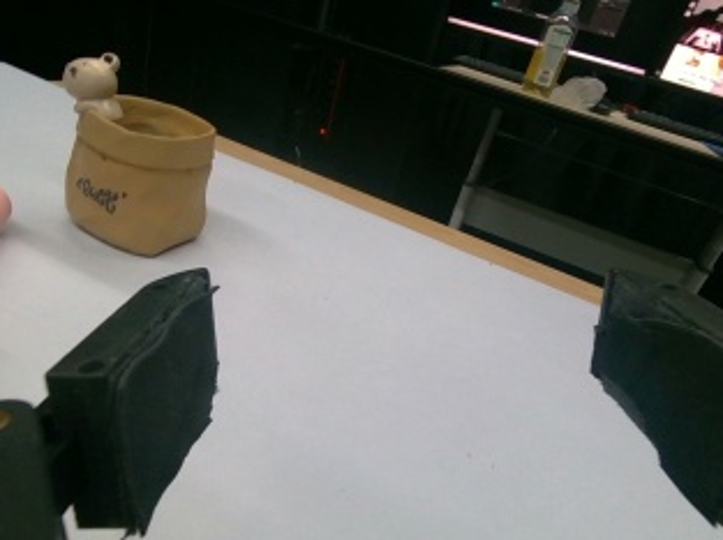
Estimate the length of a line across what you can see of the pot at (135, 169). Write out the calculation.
Real span ≈ 8.3 cm
Edges: (70, 156), (214, 151)
Apparent span = √((214 − 70)² + (156 − 151)²) = 144 px
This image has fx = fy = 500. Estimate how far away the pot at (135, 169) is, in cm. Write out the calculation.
Distance = focal length × real span / apparent span = 500 × 8.3 / 144 = 28.8 cm
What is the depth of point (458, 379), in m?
0.279
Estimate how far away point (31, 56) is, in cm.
125.3
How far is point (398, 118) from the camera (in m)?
1.753
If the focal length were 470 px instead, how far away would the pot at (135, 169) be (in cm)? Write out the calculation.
Distance = focal length × real span / apparent span = 470 × 8.3 / 144 = 27.1 cm
